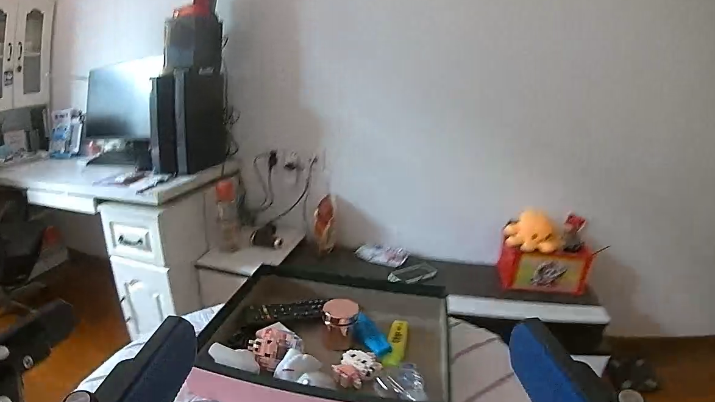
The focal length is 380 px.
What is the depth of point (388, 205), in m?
1.437
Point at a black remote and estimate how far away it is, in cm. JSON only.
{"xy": [305, 309], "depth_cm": 50.2}
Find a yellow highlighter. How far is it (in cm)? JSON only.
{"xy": [400, 329], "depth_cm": 48.7}
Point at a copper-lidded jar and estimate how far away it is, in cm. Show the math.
Pixel: (339, 312)
Endpoints: (341, 298), (341, 350)
Span in pixels = 350 - 298 = 52 px
Actual span ≈ 6.6 cm
Distance from the camera = focal length * actual span / span in pixels = 380 * 6.6 / 52 = 48.2 cm
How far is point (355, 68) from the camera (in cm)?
131.8
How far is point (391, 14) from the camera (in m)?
1.233
